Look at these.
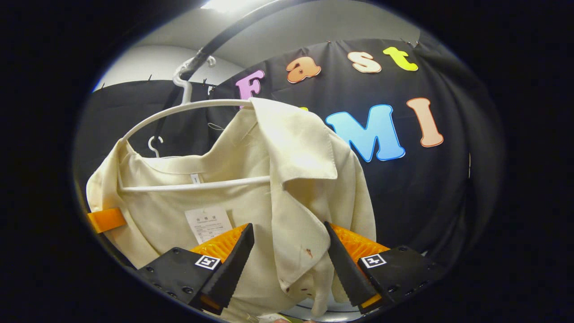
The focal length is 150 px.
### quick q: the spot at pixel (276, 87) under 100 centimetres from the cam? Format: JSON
{"estimate": true}

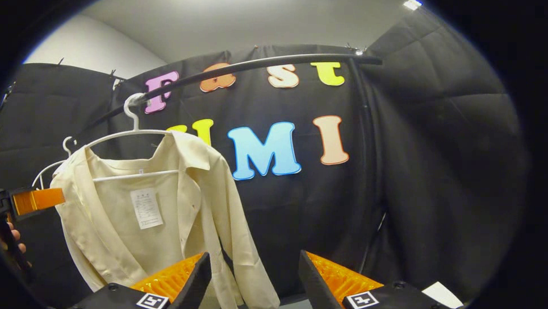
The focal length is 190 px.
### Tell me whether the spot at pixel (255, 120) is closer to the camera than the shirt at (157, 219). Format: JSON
{"estimate": false}

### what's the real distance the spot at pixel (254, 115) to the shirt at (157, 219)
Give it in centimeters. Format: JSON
{"estimate_cm": 77.9}

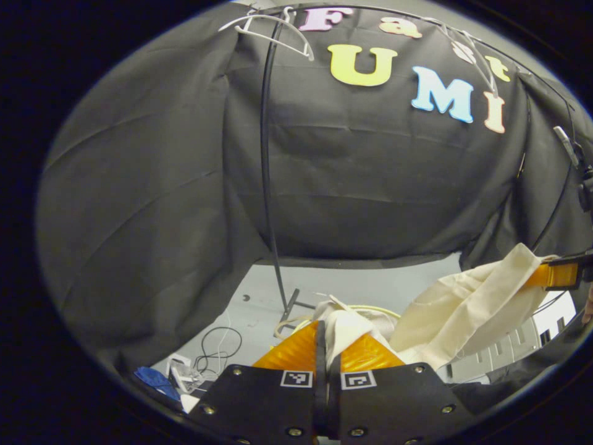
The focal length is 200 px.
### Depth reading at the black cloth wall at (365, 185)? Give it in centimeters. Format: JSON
{"estimate_cm": 84.8}

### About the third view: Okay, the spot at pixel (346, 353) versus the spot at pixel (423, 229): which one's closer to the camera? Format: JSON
{"estimate": "spot at pixel (346, 353)"}

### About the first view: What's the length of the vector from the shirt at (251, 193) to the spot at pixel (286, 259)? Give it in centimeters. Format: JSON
{"estimate_cm": 9.4}

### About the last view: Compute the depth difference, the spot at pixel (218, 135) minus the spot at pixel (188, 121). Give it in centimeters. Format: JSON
{"estimate_cm": 17.1}

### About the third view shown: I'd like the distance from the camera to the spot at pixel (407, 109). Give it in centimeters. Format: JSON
{"estimate_cm": 61.2}

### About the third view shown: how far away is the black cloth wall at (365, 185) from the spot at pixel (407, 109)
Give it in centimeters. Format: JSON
{"estimate_cm": 45.4}

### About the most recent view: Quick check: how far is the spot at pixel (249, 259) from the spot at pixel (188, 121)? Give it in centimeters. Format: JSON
{"estimate_cm": 92.3}

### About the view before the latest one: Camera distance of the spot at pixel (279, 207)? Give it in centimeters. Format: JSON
{"estimate_cm": 91.7}

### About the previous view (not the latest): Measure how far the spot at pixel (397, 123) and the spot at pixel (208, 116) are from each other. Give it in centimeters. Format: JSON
{"estimate_cm": 99.9}

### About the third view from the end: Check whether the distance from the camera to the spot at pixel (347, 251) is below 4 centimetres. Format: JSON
{"estimate": false}

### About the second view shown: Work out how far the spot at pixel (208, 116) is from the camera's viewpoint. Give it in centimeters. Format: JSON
{"estimate_cm": 95.7}

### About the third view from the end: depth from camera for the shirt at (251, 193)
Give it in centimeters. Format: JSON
{"estimate_cm": 14.7}

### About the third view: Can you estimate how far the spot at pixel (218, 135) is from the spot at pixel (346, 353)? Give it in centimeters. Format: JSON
{"estimate_cm": 101.4}

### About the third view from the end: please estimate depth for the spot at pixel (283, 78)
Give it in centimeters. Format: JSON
{"estimate_cm": 76.2}

